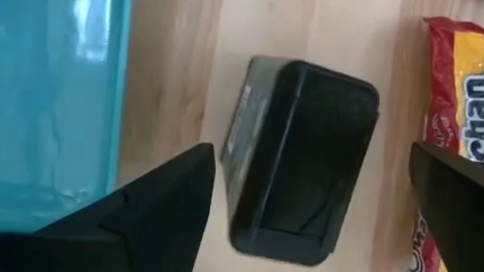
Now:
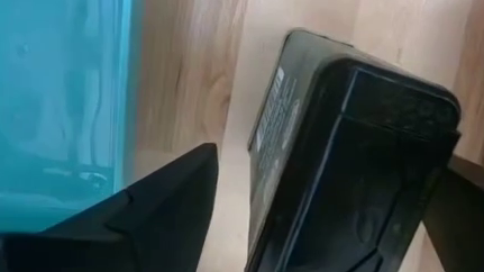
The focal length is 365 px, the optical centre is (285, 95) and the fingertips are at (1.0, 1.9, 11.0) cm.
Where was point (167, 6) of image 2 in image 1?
[150, 40]
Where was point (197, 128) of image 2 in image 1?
[174, 142]
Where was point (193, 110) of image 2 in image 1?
[171, 127]
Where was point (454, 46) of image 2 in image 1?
[385, 67]
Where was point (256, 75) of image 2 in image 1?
[226, 94]
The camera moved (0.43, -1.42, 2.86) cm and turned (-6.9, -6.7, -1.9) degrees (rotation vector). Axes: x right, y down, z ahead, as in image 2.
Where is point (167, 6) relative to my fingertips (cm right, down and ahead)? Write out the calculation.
Match in image 1: (150, 40)
Lens distortion: small
Corrected for the turn = (150, 40) rotated by (6.9, 6.7, 1.9) degrees = (197, -7)
Parallax in x = 197 - 167 = 30 px
Pixels from centre = 197 - 285 = -88 px
Depth = (focal length * move right - pixels from centre * move ahead) / parallax = (365 * 0.43 - (-88) * 2.86) / 30 = (156.95 - (-251.68)) / 30 = 408.63 / 30 = 13.6 cm
Right of the camera = (x - centre x) * depth / focal length = (167 - 285) * 13.6 / 365 = -4.4 cm
Down from the camera = (y - centre y) * depth / focal length = (6 - 95) * 13.6 / 365 = -3.3 cm
From the fingertips = (right, down, depth) - fingertips = (-4.4, -3.3, 13.6) - (1.0, 1.9, 11.0) = (-5.4, -5.2, 2.6) cm
Would closing now pinch that exact spot? no
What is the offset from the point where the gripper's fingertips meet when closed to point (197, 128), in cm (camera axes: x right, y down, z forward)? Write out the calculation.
Match in image 1: (174, 142)
Lens distortion: small
Corrected for the turn = (174, 142) rotated by (6.9, 6.7, 1.9) degrees = (219, 94)
Parallax in y = 94 - 128 = -34 px
Pixels from centre = 94 - 95 = -1 px
Depth = (focal length * move down - pixels from centre * move ahead) / parallax = (365 * (-1.42) - (-1) * 2.86) / (-34) = (-518.3 - (-2.86)) / (-34) = -515.44 / (-34) = 15.2 cm
Right of the camera = (x - centre x) * depth / focal length = (197 - 285) * 15.2 / 365 = -3.7 cm
Down from the camera = (y - centre y) * depth / focal length = (128 - 95) * 15.2 / 365 = 1.4 cm
From the fingertips = (right, down, depth) - fingertips = (-3.7, 1.4, 15.2) - (1.0, 1.9, 11.0) = (-4.7, -0.5, 4.2) cm
Would closing now pinch that exact spot? no
